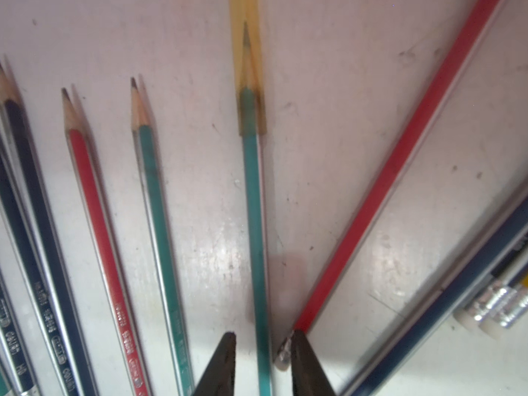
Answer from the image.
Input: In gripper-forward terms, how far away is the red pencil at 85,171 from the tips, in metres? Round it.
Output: 0.04 m from the fingertips.
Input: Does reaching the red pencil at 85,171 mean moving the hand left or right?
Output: Going by the photo, left.
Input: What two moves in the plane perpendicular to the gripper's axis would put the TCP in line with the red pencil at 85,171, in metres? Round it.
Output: Move the gripper 0.08 m to the left and 0.05 m up.
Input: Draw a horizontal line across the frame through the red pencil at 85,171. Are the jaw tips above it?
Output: No.
